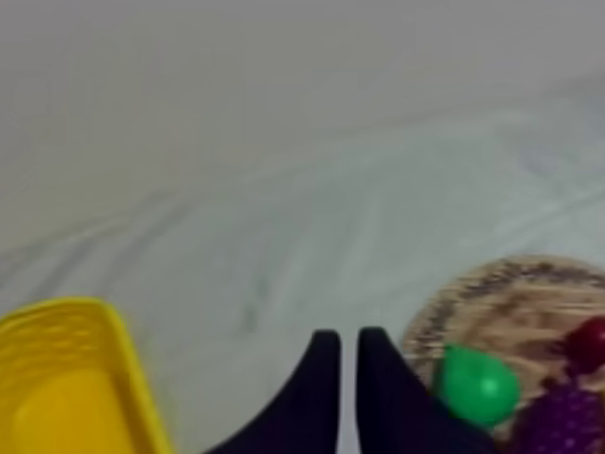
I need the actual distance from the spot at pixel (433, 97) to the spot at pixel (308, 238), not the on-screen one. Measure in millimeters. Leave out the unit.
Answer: 260
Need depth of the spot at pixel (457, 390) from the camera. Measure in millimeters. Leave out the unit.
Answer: 443
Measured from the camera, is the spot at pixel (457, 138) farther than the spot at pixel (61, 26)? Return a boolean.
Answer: true
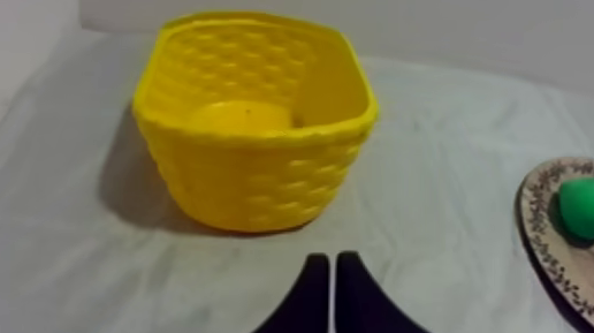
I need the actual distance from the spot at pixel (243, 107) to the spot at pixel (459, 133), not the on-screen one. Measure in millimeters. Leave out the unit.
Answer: 271
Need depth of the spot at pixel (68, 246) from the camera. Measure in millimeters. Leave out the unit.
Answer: 339
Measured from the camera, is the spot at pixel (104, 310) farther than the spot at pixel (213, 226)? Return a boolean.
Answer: false
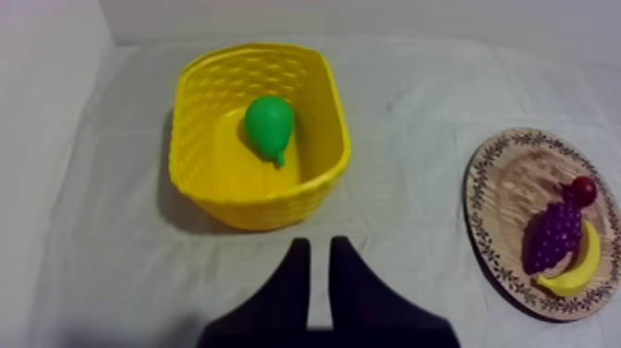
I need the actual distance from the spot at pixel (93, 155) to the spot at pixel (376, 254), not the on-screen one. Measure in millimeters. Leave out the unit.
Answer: 446
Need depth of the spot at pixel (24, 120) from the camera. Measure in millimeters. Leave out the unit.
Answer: 375
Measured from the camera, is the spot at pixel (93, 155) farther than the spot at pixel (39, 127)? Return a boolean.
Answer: true
